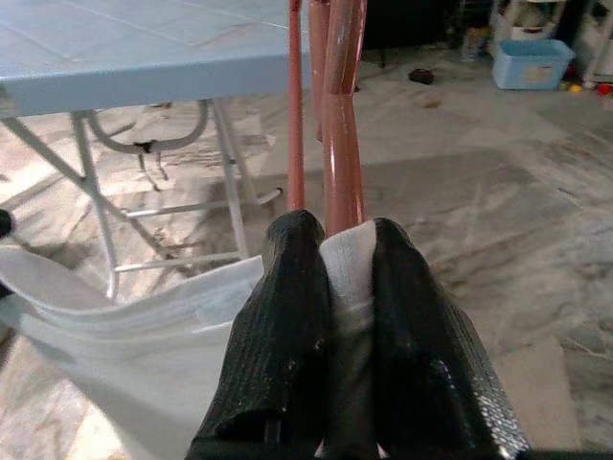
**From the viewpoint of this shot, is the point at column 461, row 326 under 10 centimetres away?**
yes

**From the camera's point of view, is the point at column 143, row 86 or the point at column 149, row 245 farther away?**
point at column 149, row 245

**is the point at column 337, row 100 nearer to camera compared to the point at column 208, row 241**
yes

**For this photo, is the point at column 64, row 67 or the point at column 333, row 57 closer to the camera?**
point at column 333, row 57

